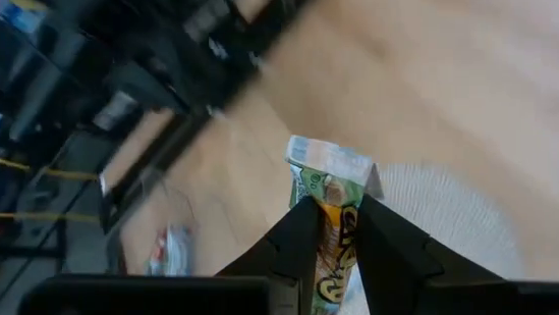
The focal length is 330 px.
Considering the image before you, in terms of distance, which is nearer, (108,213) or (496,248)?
(496,248)

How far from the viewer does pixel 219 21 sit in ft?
1.072

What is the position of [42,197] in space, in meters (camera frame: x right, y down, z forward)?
(-2.391, 0.400, 3.387)

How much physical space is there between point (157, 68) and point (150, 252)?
0.368 m

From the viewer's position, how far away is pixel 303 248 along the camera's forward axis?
7.0 centimetres

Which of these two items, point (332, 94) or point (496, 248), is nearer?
point (496, 248)

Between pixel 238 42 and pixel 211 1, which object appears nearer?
pixel 211 1

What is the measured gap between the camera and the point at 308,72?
1.530 feet

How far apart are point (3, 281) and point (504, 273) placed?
14.639 ft

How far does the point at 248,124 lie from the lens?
50.8 cm

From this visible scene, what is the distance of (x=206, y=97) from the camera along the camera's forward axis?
1.822 feet

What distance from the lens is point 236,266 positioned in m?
0.062

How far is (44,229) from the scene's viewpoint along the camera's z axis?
326.5cm

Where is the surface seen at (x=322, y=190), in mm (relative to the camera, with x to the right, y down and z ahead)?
(13, 10, 99)

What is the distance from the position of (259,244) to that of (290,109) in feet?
1.324

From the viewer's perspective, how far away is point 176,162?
596 mm

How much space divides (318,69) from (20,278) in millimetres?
3897

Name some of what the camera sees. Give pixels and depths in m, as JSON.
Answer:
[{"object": "plate", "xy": [453, 223], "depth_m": 0.289}, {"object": "green-and-yellow Granola Bar", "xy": [331, 223], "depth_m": 0.098}]
